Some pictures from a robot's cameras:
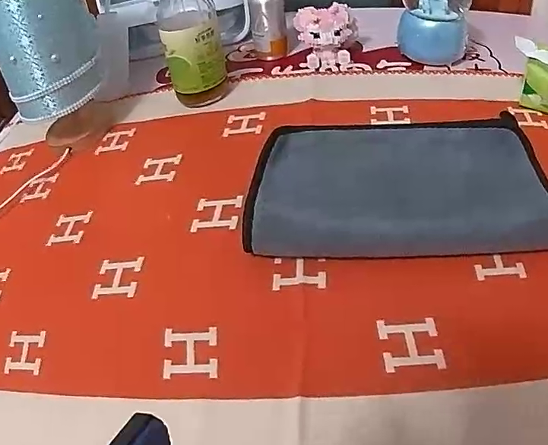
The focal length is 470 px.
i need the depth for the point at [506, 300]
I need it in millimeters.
About 347 mm.
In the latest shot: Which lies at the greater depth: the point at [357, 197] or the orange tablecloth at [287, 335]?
The point at [357, 197].
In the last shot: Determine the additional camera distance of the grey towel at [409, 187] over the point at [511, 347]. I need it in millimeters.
About 115 mm.
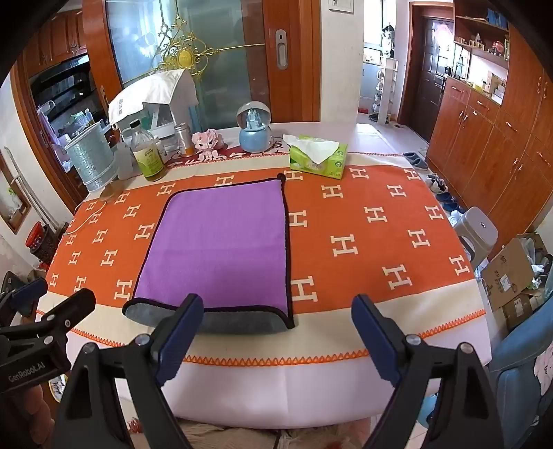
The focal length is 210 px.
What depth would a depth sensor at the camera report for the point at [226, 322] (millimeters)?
About 285 mm.
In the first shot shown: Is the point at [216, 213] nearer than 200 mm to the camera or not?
No.
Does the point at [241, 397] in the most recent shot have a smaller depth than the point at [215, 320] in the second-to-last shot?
Yes.
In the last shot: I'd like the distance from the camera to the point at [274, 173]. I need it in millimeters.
About 519 mm.
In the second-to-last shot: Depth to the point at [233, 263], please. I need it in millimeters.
About 416 mm.
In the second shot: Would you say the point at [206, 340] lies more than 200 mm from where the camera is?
Yes.
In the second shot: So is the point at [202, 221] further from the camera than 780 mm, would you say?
No.
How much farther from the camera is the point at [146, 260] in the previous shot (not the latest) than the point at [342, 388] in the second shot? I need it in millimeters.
209 mm.
